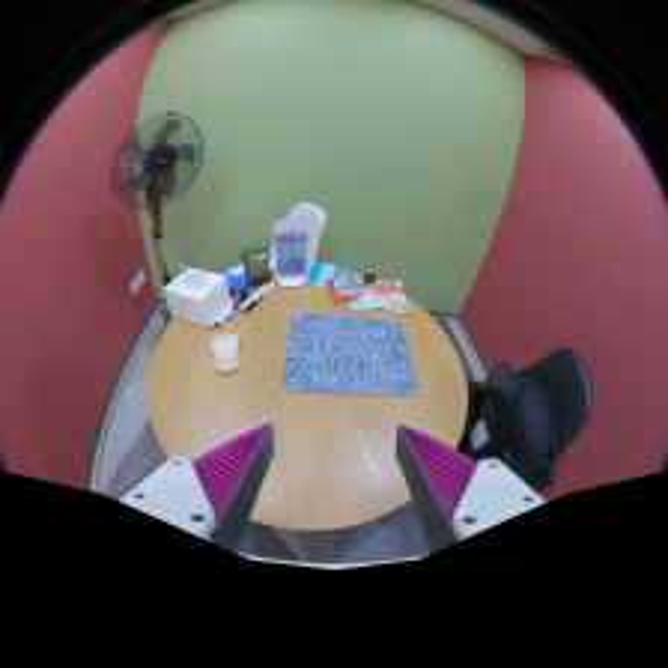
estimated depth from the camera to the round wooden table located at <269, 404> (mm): 495
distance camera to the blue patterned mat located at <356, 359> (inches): 23.9
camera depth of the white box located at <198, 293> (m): 0.573
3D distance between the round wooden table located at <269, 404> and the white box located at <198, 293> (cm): 32.3
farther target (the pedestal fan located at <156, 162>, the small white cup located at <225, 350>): pedestal fan
